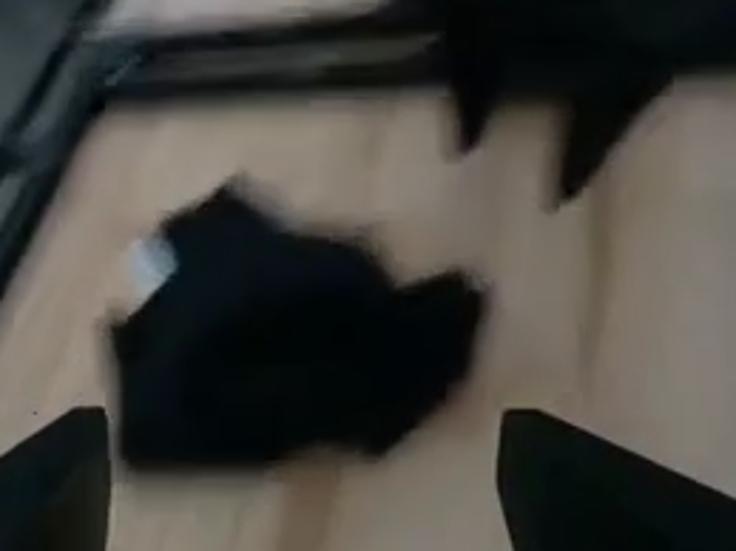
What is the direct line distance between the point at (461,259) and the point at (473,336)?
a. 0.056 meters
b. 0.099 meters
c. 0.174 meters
a
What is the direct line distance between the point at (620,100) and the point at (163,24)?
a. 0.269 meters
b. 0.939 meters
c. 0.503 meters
c
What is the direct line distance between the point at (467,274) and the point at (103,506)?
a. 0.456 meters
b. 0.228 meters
a
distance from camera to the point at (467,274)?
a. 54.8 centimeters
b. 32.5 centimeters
a
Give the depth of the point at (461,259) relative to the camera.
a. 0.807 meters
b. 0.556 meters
b
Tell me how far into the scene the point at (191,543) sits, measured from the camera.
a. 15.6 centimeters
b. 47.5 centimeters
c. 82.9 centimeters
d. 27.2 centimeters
b
